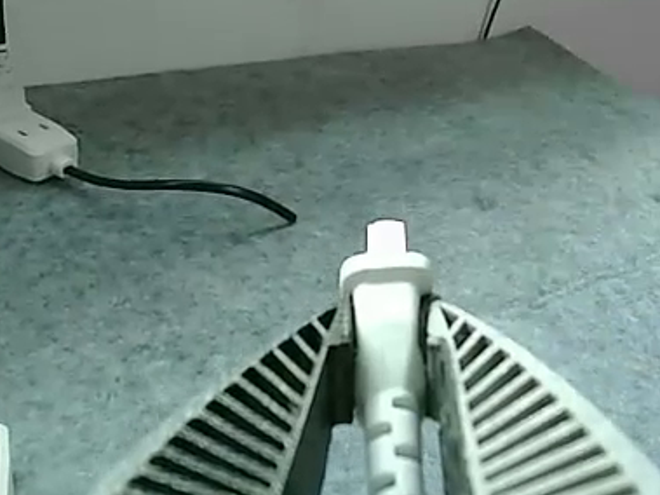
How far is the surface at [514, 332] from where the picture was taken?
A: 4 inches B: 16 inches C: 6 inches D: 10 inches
B: 16 inches
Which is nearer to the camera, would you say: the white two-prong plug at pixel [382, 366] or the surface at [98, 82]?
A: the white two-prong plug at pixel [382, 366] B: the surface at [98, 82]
A: the white two-prong plug at pixel [382, 366]
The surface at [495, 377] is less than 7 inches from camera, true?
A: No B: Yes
B: Yes
